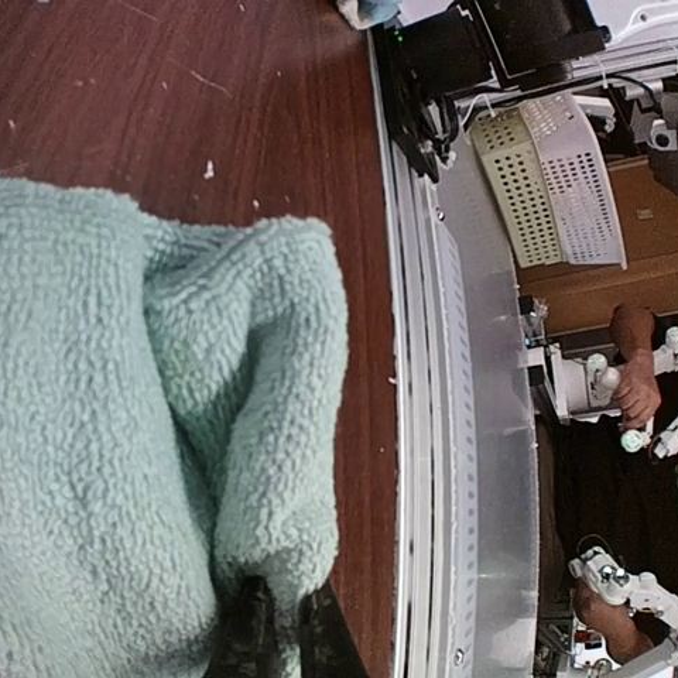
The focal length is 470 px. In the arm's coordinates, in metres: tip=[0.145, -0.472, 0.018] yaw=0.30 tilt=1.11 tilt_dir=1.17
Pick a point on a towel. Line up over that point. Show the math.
Towel: pixel (78, 391)
Going straight down, the gripper lands at: (229, 589)
Gap right in the image ≈ -0.055 m
Gap up in the image ≈ 0.034 m
Image right, in the arm's axes = (cos(yaw), sin(yaw)) = (cos(0.30), sin(0.30)) = (0.955, 0.296)
Image up, in the arm's axes = (-sin(yaw), cos(yaw)) = (-0.296, 0.955)
Move = gap right × image right + gap up × image up = -0.055 × (0.955, 0.296) + 0.034 × (-0.296, 0.955) = (-0.063, 0.016) m
New position = tip + move = (0.145, -0.472) + (-0.063, 0.016) = (0.082, -0.456) m
Distance to move = √((-0.063)² + 0.016²) = 0.065 m
Lined up to begin with (within 0.02 m)? 0.065 ≥ 0.02, so no
